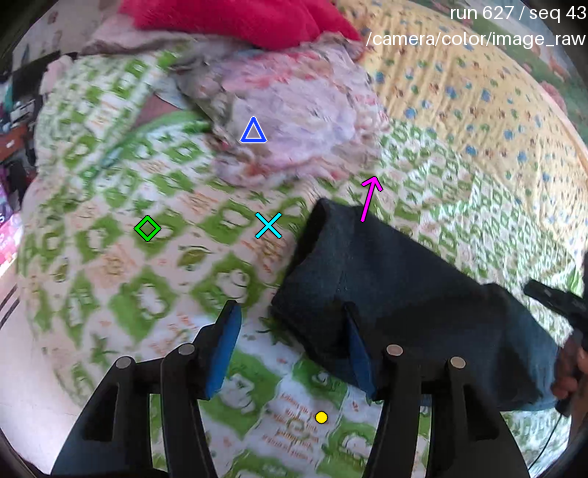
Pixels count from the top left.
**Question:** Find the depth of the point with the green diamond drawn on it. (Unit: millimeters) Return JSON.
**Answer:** {"estimate_mm": 170}

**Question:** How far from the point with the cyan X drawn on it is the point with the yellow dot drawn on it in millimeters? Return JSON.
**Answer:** {"estimate_mm": 161}

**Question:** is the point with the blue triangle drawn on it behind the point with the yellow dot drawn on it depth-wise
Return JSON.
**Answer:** {"estimate": true}

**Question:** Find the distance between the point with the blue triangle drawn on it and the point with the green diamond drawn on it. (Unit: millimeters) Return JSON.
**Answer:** {"estimate_mm": 181}

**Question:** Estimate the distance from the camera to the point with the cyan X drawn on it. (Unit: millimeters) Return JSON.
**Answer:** {"estimate_mm": 203}

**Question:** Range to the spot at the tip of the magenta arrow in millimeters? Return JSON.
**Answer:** {"estimate_mm": 318}

